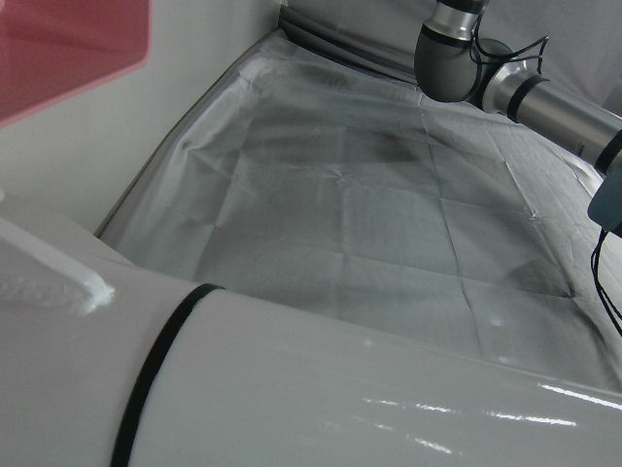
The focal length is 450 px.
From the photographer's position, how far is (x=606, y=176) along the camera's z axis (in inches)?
24.31

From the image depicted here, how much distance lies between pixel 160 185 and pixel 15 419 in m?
0.482

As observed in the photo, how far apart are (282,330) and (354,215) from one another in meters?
0.512

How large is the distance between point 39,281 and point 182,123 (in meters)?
0.560

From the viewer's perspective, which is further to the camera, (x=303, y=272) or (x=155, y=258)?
(x=303, y=272)

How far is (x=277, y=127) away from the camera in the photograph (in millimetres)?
868

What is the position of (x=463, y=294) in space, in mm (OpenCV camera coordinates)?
(213, 86, 635)

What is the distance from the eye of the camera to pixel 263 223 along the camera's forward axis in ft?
2.136

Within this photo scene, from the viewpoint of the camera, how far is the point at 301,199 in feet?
2.352

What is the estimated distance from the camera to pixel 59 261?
8.03 inches

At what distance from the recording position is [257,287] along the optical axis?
55.6cm

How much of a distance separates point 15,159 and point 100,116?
0.131 metres

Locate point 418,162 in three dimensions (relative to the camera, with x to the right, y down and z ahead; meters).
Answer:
(0.214, -0.143, 0.908)

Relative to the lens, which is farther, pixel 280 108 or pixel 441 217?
pixel 280 108

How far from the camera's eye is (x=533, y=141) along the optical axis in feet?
3.686

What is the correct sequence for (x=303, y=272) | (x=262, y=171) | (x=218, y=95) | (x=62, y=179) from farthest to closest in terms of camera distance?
1. (x=218, y=95)
2. (x=262, y=171)
3. (x=303, y=272)
4. (x=62, y=179)

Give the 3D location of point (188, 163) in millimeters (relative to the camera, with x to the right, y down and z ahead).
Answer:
(-188, -105, 679)

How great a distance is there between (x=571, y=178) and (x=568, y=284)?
0.411 metres

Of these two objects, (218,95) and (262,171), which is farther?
(218,95)

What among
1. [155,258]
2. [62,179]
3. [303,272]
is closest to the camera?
[62,179]

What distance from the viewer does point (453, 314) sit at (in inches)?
23.62

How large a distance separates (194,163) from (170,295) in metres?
0.494

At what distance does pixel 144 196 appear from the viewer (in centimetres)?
59.4
